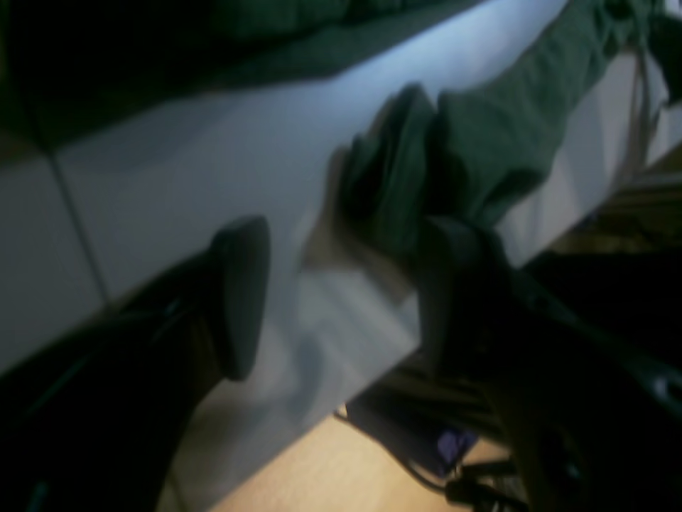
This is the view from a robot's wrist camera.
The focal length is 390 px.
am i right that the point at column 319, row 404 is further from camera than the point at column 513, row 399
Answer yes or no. yes
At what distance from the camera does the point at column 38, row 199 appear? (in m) 0.083
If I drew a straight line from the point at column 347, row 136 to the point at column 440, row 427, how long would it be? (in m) 0.273
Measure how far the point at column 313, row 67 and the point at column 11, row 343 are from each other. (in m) 0.109
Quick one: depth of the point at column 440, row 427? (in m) 0.319
